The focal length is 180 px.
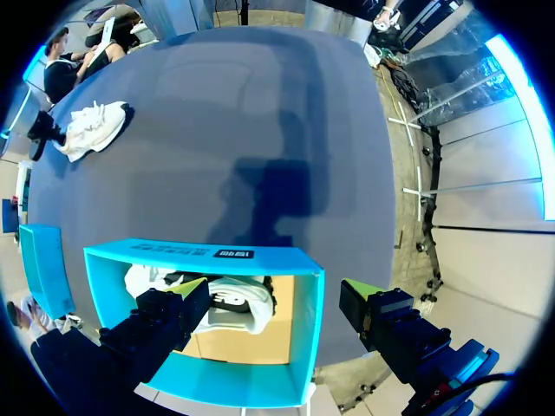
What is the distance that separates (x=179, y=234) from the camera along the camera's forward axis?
1.047 ft

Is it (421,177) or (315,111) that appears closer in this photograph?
(315,111)

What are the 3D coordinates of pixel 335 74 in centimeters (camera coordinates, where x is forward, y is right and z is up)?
(35.7, 15.1, 35.1)

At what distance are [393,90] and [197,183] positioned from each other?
1.937 metres

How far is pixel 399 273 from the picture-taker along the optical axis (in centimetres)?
117.9

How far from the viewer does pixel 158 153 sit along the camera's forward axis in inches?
12.47

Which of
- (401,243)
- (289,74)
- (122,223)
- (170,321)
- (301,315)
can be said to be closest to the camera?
(170,321)

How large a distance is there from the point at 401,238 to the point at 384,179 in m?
1.136

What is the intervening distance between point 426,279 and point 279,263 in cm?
182.1

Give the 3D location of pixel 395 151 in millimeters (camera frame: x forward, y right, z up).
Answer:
(1192, 953, 486)

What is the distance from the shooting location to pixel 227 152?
33.0 centimetres

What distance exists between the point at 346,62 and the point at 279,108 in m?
0.282

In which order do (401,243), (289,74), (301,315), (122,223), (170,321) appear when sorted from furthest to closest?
(401,243), (289,74), (122,223), (301,315), (170,321)

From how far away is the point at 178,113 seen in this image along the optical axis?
321 mm

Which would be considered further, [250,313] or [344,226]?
[344,226]

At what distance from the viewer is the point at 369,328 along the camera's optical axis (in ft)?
0.214

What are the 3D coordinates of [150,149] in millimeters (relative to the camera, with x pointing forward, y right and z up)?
(315, -274, 136)

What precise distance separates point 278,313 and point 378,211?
299mm

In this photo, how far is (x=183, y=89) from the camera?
32.2 centimetres

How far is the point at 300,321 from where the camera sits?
0.274m

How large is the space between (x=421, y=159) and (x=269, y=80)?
63.73 inches

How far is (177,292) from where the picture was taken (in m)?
0.079

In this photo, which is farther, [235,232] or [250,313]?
[235,232]
